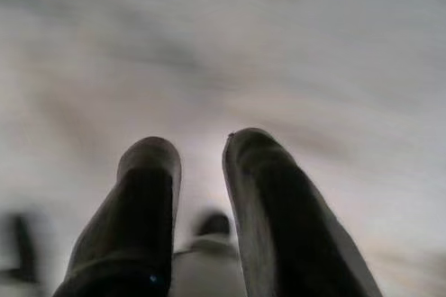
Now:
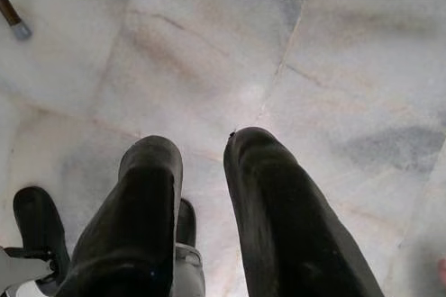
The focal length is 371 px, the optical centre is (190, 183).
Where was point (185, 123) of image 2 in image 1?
[76, 191]
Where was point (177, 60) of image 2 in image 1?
[80, 127]
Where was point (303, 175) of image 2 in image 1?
on the gripper
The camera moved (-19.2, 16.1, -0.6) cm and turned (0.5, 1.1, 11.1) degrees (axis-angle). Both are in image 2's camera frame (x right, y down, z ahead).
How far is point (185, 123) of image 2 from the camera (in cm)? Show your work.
Match in image 1: (76, 191)
Lens distortion: small
Without the rotation = (76, 191) rotated by (-0.5, -1.1, -11.1) degrees = (72, 217)
Parallax in x = 72 - 185 = -113 px
Pixels from centre = 72 - 190 = -118 px
Depth = (focal length * move right - pixels from centre * move ahead) / parallax = (371 * (-19.2) - (-118) * (-0.6)) / (-113) = (-7123.2 - 70.8) / (-113) = -7194 / (-113) = 63.7 cm
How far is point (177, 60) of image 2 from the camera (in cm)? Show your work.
Match in image 1: (80, 127)
Lens distortion: small
Without the rotation = (80, 127) rotated by (-0.5, -1.1, -11.1) degrees = (64, 153)
Parallax in x = 64 - 177 = -113 px
Pixels from centre = 64 - 190 = -126 px
Depth = (focal length * move right - pixels from centre * move ahead) / parallax = (371 * (-19.2) - (-126) * (-0.6)) / (-113) = (-7123.2 - 75.6) / (-113) = -7198.8 / (-113) = 63.7 cm
